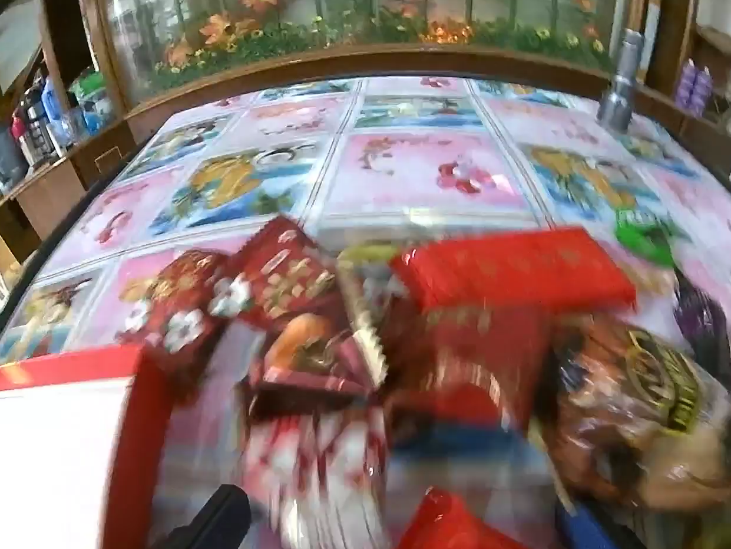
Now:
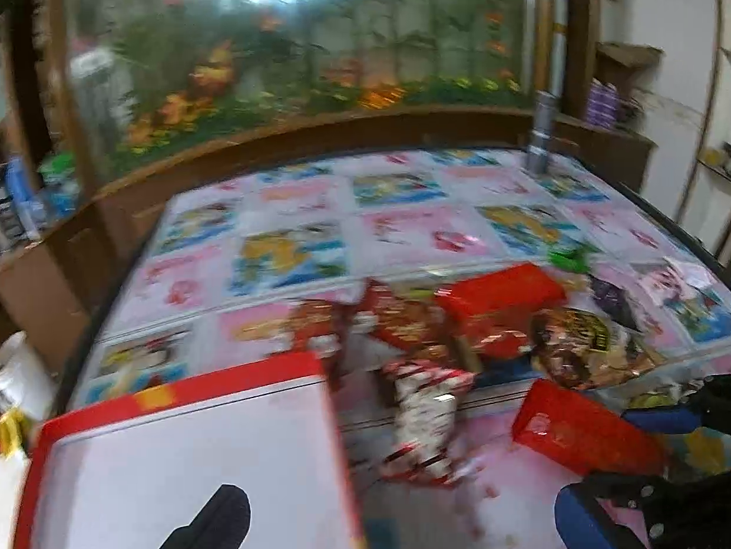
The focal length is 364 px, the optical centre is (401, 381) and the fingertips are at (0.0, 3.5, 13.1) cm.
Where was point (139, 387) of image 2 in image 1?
[30, 349]
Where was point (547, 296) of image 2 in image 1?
[600, 293]
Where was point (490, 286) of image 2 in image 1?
[496, 257]
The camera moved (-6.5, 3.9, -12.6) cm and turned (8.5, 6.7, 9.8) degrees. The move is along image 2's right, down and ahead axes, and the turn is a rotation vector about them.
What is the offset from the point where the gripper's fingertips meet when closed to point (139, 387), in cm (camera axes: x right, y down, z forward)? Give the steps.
Match in image 1: (30, 349)
Lens distortion: too large to triangulate
Depth: about 24.6 cm
Right of the camera: about -21.9 cm
Down from the camera: about 0.5 cm
Offset = (right, down, depth) - fingertips = (-21.9, 0.5, 24.6) - (0.0, 3.5, 13.1) = (-21.9, -3.0, 11.5) cm
Between the fingers? no
